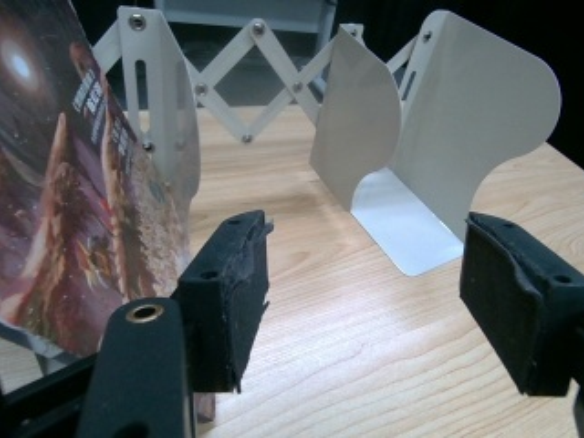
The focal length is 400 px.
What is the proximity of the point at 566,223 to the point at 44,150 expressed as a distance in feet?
1.613

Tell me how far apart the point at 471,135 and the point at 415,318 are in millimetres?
167

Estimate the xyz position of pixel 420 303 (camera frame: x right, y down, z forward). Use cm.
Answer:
(10.4, 6.9, 31.2)

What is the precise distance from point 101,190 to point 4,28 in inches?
3.11

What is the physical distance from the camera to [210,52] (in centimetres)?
196.7

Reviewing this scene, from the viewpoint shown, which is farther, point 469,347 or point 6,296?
point 469,347

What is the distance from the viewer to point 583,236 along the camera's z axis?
41.6cm

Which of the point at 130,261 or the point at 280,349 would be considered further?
the point at 280,349

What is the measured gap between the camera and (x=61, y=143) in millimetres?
194

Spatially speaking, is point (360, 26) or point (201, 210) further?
point (201, 210)

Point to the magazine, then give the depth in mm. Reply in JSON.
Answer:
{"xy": [50, 183], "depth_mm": 173}

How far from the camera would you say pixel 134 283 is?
0.202 meters

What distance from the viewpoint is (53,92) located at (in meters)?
0.203

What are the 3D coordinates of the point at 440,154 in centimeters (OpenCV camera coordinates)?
(14.4, -6.2, 37.1)

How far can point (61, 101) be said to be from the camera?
207 mm

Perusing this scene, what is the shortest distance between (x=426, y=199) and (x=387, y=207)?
1.71 inches

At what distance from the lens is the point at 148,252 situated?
0.238 meters

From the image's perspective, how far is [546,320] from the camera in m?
0.065
